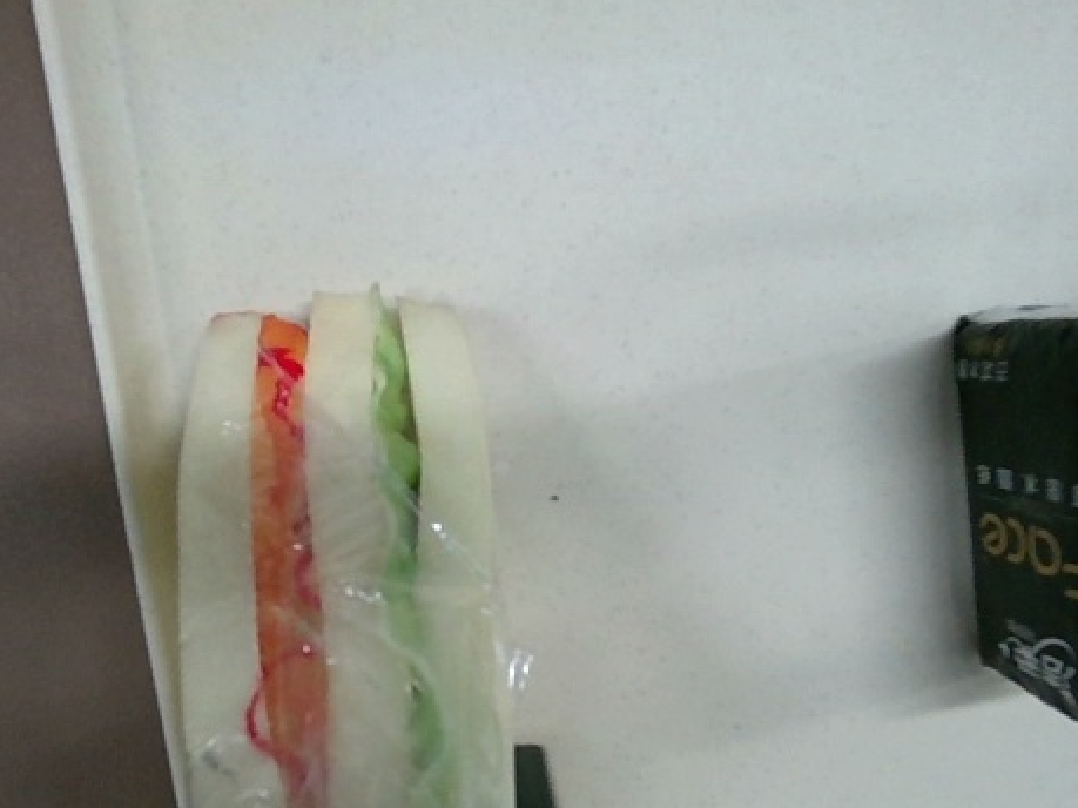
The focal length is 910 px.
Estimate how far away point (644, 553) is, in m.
0.189
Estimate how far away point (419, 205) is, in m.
0.176
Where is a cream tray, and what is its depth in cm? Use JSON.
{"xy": [736, 268], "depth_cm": 18.1}
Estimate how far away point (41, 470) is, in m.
0.182
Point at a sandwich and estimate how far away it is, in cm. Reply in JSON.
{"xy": [348, 621], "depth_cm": 12.4}
